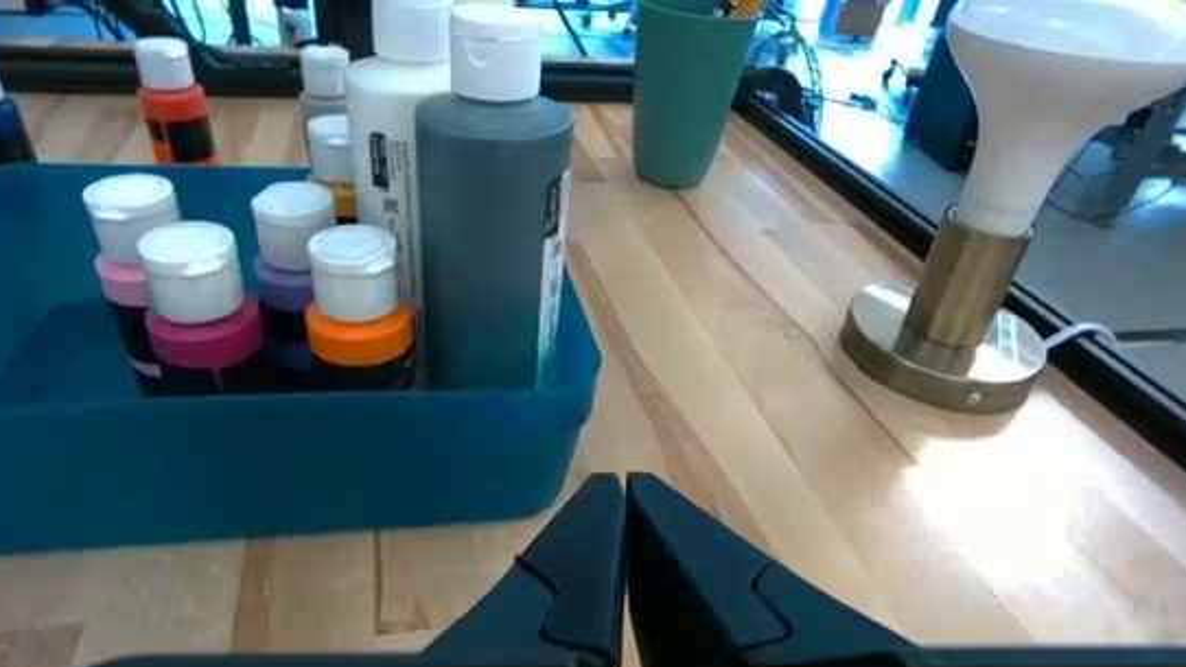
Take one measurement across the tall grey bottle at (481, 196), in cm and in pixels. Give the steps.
Real size ≈ 4.6 cm
Edges: (421, 196), (567, 196)
Apparent size = 567 - 421 = 146 px
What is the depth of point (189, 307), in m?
0.21
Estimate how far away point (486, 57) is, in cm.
20.0
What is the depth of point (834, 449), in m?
0.32
